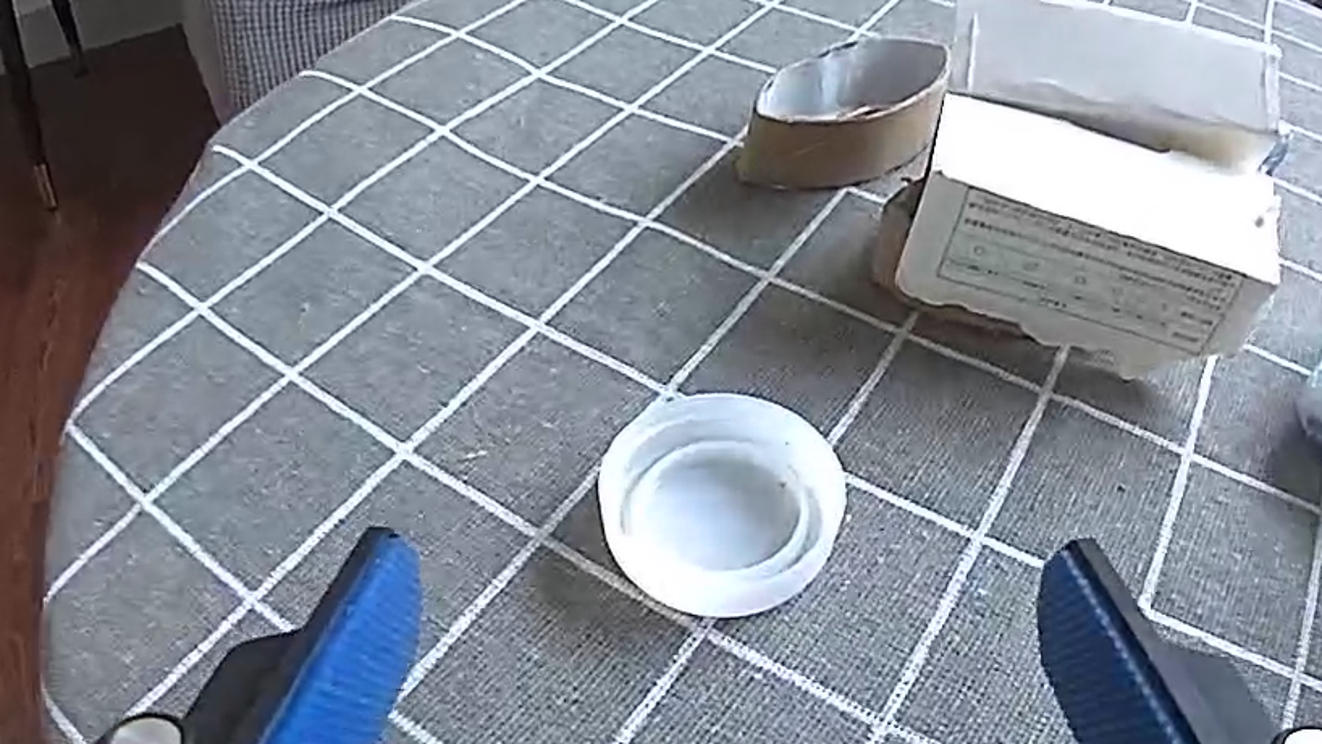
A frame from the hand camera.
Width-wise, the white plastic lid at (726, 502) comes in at 39 millimeters.
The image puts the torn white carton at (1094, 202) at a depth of 180 millimeters.
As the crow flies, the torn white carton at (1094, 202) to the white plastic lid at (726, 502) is 89 millimeters.
